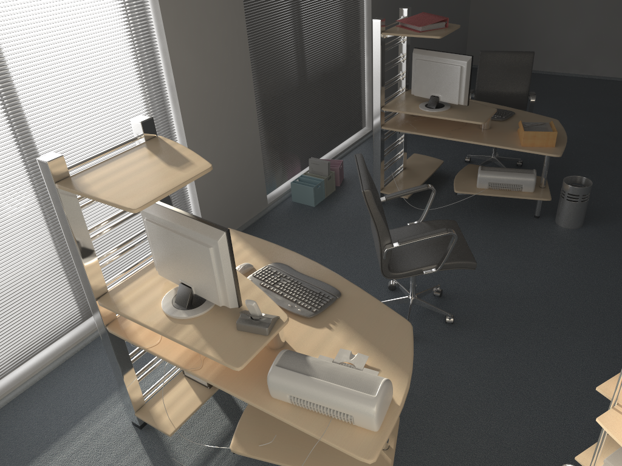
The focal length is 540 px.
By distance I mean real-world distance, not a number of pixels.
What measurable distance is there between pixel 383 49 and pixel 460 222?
1.53 m

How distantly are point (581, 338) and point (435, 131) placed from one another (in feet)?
6.17

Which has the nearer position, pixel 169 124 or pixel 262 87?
pixel 169 124

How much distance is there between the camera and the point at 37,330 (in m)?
3.26

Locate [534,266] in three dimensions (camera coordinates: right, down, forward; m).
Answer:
(1.61, 0.24, 3.90)

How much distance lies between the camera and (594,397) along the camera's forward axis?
2872mm

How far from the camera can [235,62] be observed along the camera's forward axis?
4.05 metres

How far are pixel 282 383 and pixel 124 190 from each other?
0.92 meters

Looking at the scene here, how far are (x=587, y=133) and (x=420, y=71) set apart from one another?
269 centimetres

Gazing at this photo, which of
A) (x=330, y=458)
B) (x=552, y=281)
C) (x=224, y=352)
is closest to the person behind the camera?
(x=224, y=352)

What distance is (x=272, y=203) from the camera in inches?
193

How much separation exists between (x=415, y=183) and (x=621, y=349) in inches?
86.4

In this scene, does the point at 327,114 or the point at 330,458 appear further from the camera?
the point at 327,114

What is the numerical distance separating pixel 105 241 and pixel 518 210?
3284 mm

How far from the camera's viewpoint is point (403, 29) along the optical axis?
4.08m

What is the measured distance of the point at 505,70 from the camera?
16.5 ft

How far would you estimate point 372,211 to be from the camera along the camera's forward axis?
2881 mm

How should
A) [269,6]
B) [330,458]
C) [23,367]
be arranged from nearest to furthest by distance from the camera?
[330,458]
[23,367]
[269,6]

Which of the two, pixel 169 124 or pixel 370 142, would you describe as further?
pixel 370 142

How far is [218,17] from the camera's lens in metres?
3.80

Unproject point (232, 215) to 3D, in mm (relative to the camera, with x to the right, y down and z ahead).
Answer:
(-651, -148, 4458)

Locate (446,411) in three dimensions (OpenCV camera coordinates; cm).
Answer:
(72, 95, 285)

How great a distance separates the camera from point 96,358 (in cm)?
337
